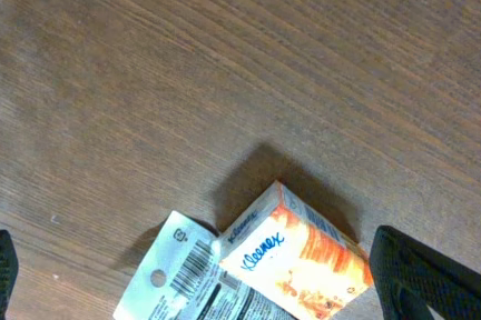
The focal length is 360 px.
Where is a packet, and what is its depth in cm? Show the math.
Pixel: (290, 253)
Edges: (266, 297), (327, 221)
Size in pixels = sqrt((327 - 266)**2 + (297 - 221)**2) = 97 px
True size ~ 5.4 cm
Distance = focal length * true size / size in pixels = 360 * 5.4 / 97 = 20.0 cm
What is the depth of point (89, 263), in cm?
23.6
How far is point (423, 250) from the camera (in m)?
0.077
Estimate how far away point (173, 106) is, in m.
0.197
